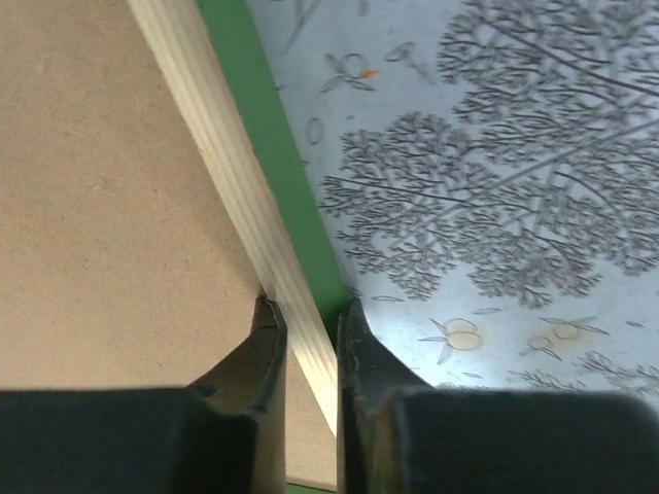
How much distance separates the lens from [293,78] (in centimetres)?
10.9

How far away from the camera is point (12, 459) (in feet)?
0.096

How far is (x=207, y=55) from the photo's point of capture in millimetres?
98

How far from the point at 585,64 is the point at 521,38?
0.014 meters

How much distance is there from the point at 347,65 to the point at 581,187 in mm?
62

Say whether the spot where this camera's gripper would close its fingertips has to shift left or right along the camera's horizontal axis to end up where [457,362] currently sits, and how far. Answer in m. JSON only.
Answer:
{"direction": "right", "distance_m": 0.049}

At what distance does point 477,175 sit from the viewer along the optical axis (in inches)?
4.36

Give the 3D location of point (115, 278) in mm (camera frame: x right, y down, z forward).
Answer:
(-80, 12, 164)

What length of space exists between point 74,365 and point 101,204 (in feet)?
0.416

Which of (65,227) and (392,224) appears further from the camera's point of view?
(65,227)

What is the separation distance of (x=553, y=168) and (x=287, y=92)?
66 mm

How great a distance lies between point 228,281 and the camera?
149mm

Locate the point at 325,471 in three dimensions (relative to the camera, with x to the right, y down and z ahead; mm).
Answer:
(-2, 107, 210)

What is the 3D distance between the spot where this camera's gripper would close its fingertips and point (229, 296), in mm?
31

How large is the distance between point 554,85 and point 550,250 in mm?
44

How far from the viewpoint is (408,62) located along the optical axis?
0.325ft

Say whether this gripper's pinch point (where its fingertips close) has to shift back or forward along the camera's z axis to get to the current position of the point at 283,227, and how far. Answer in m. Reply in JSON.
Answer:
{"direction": "back", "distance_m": 0.028}

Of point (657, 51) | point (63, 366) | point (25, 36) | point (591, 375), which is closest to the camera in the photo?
point (657, 51)

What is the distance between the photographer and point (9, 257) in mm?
178

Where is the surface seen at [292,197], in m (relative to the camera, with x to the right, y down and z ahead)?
(-0.010, -0.014, 0.121)

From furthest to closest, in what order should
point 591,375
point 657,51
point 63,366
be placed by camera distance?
point 63,366 > point 591,375 > point 657,51

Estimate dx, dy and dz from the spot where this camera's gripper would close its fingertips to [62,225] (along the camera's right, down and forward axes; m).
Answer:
(-0.089, -0.027, 0.005)

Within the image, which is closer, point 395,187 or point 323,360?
point 395,187

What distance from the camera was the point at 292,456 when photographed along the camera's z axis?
0.694ft

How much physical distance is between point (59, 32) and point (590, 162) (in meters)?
0.131

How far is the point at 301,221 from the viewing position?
0.409 ft
